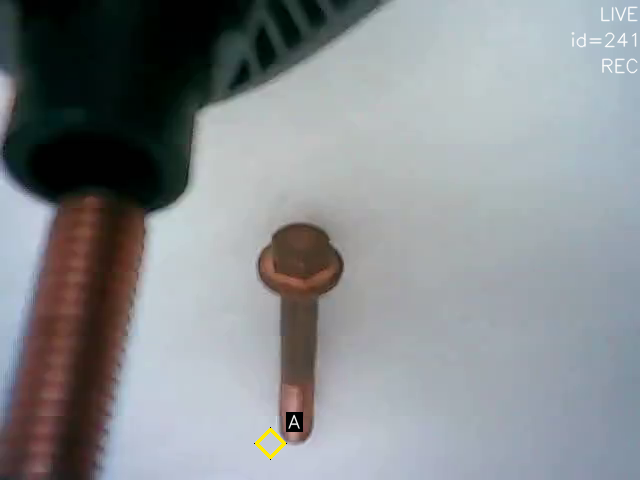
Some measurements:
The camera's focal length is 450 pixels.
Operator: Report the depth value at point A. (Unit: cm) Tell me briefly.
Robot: The camera sees point A at a depth of 19.3 cm.
